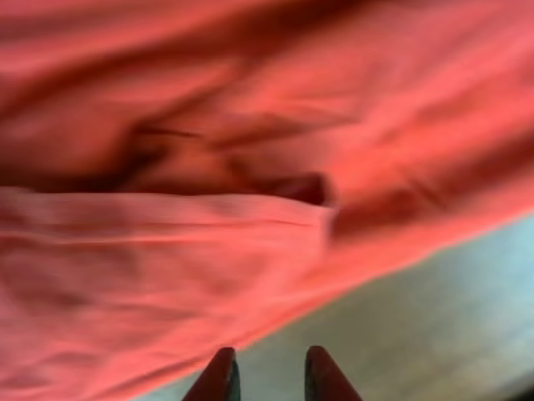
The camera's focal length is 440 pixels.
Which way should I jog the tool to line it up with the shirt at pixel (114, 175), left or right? Left.
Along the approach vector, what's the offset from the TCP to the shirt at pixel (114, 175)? 6.0 centimeters.
